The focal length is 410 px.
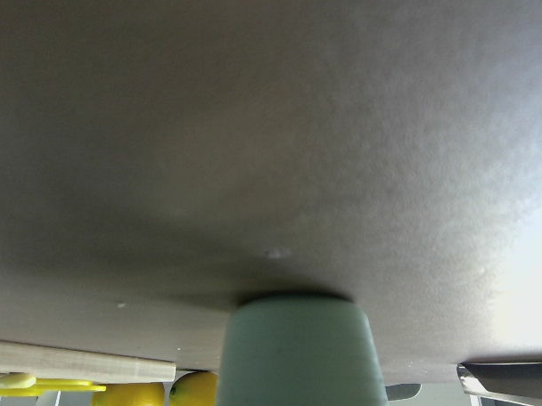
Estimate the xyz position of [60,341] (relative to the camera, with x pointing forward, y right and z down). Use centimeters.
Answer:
(26.9, -13.8, 9.1)

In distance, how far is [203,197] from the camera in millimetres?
83

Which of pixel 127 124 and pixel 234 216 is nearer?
pixel 127 124

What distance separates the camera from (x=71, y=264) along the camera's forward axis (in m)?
0.122

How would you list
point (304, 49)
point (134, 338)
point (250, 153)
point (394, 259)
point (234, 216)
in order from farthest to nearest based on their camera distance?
point (134, 338)
point (394, 259)
point (234, 216)
point (250, 153)
point (304, 49)

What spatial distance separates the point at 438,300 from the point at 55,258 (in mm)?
138

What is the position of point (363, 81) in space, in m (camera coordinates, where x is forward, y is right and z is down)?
(0.053, 0.012, -0.016)

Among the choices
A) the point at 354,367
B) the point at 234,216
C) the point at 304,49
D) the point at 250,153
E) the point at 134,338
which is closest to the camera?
the point at 304,49

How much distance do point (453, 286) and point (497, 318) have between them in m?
0.075

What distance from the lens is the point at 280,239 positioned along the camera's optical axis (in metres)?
0.104

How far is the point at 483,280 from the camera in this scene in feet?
0.455

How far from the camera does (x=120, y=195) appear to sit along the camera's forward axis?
0.083 m

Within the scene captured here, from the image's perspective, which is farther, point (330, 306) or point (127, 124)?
point (330, 306)

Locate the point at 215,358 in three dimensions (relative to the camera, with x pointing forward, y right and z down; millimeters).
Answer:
(362, -49, 137)

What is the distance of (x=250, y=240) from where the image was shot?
4.14 inches

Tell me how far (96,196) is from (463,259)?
9.9 cm

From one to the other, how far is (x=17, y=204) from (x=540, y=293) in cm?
17.3

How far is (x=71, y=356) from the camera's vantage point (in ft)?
0.996

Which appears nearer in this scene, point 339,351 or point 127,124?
point 127,124

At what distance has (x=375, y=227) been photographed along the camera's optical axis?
0.097 m

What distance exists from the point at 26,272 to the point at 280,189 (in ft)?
0.316

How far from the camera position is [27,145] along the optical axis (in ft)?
0.219

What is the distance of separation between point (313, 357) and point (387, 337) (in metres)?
0.135
